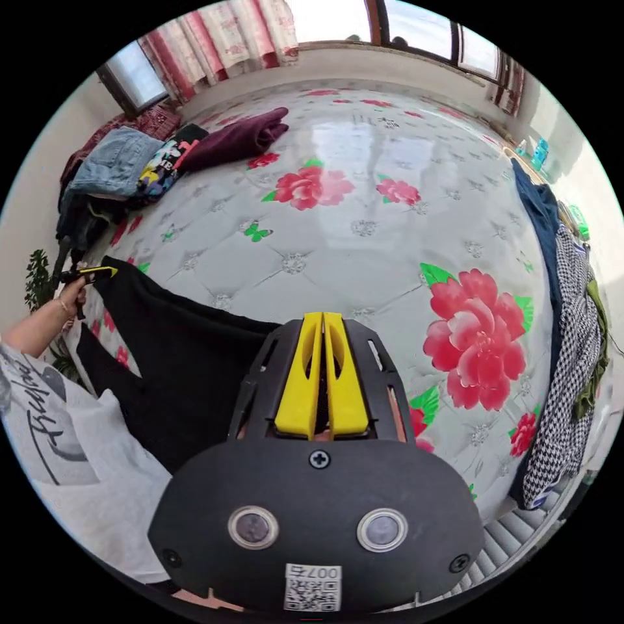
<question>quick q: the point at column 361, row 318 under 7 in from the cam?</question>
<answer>no</answer>
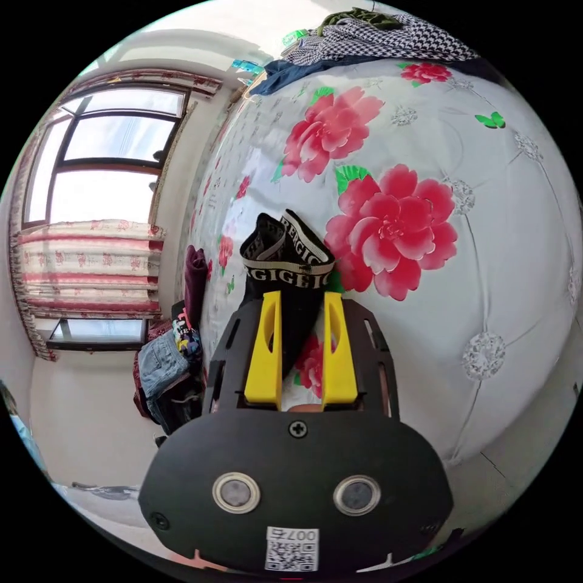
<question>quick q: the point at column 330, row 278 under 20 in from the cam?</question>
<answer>yes</answer>
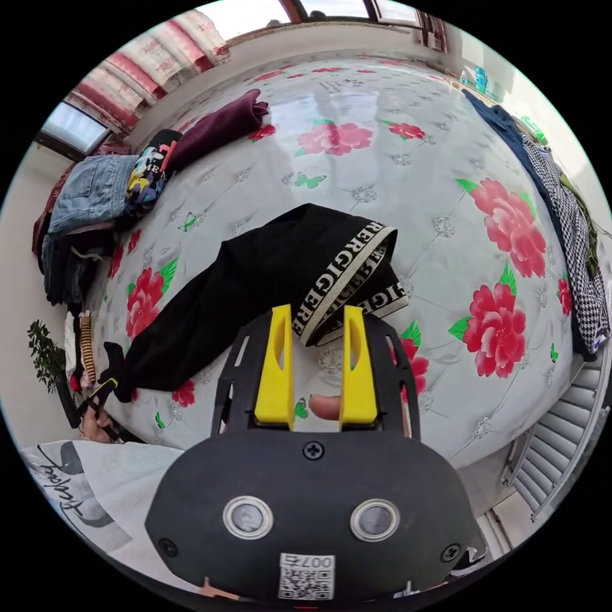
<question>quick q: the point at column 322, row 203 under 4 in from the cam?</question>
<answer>no</answer>
